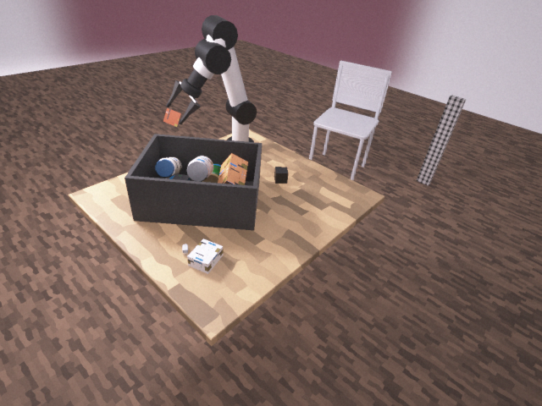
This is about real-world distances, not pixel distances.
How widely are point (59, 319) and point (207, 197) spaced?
1.218 meters

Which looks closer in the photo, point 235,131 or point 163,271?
point 163,271

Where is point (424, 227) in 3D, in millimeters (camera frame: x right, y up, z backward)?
(1121, -176, -2522)

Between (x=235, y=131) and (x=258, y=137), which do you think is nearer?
(x=235, y=131)

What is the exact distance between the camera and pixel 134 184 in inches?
41.52

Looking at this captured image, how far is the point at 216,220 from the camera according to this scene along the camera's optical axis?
1129 mm

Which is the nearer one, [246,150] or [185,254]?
[185,254]

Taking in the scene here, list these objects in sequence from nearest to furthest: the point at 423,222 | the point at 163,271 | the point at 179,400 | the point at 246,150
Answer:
the point at 163,271 → the point at 246,150 → the point at 179,400 → the point at 423,222

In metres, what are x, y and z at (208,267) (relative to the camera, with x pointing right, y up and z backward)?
(-0.176, -0.183, -0.976)

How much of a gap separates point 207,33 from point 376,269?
1630mm

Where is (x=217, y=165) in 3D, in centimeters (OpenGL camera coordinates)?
(-20.4, 14.3, -131.0)

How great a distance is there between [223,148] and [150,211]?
14.16 inches

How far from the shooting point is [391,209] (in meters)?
2.665

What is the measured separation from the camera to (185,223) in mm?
1142

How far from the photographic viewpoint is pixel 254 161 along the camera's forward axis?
4.340ft

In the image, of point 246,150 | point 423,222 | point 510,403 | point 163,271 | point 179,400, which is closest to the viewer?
point 163,271

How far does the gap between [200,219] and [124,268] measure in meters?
1.115

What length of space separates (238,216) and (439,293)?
1510 millimetres

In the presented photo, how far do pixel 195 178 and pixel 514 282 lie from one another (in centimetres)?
211.3

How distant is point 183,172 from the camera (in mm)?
1361

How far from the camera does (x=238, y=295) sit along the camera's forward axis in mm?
936

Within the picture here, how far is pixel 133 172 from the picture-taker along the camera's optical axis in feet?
3.519

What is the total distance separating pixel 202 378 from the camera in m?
1.540
